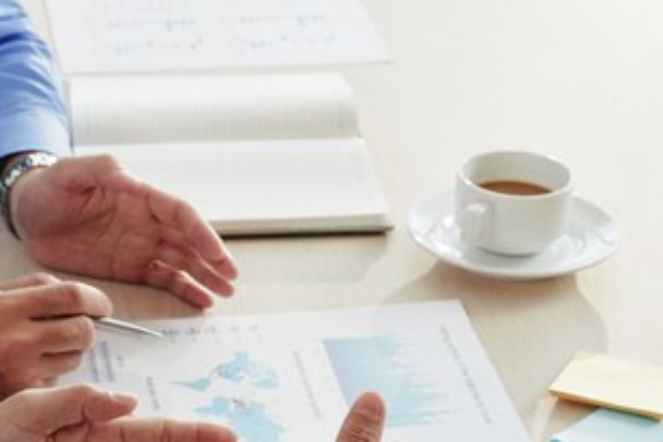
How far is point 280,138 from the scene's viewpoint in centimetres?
163

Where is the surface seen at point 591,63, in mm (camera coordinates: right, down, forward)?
(285, -173, 1834)

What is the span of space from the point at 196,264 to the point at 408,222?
8.1 inches

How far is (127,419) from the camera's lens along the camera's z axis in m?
1.15

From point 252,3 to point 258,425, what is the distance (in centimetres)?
86

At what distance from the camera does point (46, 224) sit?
1.44 m

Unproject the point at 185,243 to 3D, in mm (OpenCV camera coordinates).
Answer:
(-125, 19, 1389)

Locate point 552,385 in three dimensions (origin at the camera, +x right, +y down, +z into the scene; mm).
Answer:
(170, 127, 1264)

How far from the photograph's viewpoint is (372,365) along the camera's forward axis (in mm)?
1298

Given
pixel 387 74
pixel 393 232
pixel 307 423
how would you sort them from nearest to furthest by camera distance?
pixel 307 423, pixel 393 232, pixel 387 74

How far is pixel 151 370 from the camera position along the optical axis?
1279mm

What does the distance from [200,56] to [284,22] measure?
0.48 feet

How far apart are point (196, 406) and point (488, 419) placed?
221mm

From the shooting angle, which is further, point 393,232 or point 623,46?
point 623,46

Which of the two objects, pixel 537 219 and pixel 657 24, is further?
pixel 657 24

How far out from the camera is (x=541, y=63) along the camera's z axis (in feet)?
6.00

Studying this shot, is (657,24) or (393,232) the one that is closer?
(393,232)

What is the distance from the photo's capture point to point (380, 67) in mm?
1810

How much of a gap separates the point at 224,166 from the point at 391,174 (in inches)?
6.4

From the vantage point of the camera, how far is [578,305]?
54.8 inches

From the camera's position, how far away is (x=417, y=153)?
1.63 meters

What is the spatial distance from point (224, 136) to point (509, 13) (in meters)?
0.48

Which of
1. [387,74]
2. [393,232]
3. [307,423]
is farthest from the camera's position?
[387,74]
